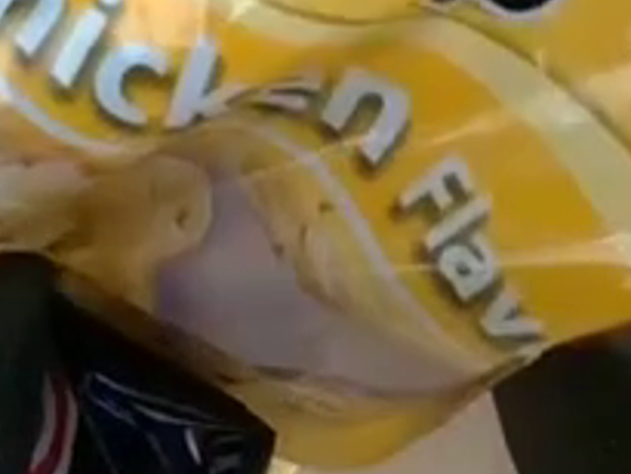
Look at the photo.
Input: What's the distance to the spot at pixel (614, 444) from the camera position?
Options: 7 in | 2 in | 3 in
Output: 3 in
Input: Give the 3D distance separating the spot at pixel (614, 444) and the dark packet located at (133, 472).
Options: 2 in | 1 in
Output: 2 in
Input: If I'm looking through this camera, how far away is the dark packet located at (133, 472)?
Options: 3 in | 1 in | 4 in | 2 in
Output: 4 in
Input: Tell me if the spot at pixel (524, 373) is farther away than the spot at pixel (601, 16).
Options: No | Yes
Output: Yes
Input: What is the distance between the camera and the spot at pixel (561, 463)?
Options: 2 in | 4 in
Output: 4 in
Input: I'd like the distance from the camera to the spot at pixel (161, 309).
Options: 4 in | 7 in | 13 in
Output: 4 in
